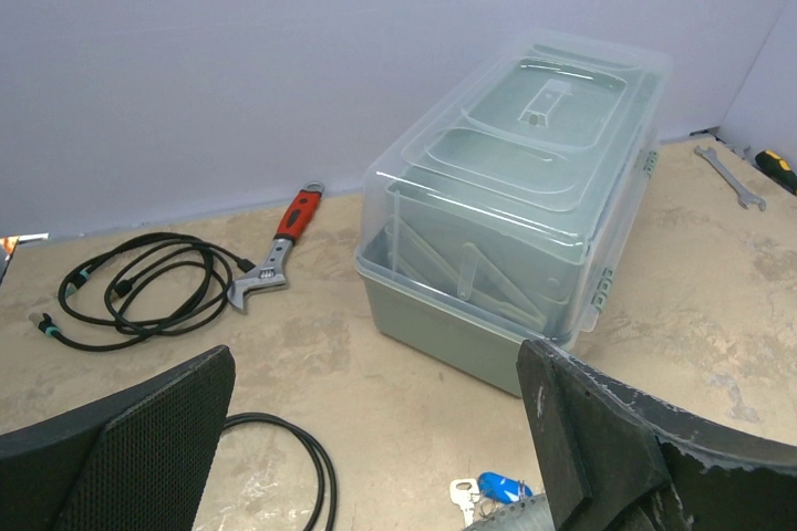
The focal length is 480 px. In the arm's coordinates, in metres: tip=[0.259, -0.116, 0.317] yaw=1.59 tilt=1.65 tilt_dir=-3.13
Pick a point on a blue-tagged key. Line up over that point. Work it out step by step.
Blue-tagged key: pixel (500, 489)
Going straight down, the gripper lands: below the picture
Gap right in the picture ≈ 0.088 m
Gap up in the picture ≈ 0.073 m
Picture right, in the arm's axes = (cos(yaw), sin(yaw)) = (cos(1.59), sin(1.59)) = (-0.019, 1.000)
Picture up, in the arm's axes = (-sin(yaw), cos(yaw)) = (-1.000, -0.019)
Move = gap right · picture right + gap up · picture up = 0.088 · (-0.019, 1.000) + 0.073 · (-1.000, -0.019) = (-0.075, 0.087) m
Target = tip + move = (0.259, -0.116) + (-0.075, 0.087) = (0.184, -0.029) m
Length of the move = √((-0.075)² + 0.087²) = 0.115 m
Lined up before the move (within 0.02 m)? 0.115 ≥ 0.02, so no
